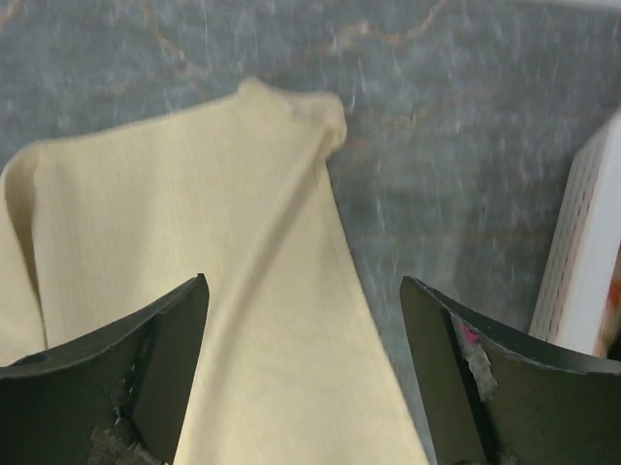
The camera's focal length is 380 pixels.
approach-axis distance from the gripper tips to the white basket located at column 570, row 309	0.7 centimeters
the beige napkin located at column 214, row 189 forward offset from the fingertips along the gripper's axis	13.3 centimeters
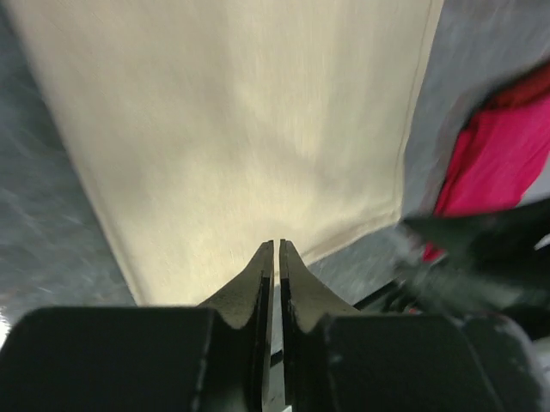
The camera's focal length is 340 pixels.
approach-axis distance from the gripper tips to the red cloth located at column 503, row 146	22.3 centimeters
the beige napkin located at column 226, row 126 forward offset from the fingertips along the gripper's axis	7.1 centimeters
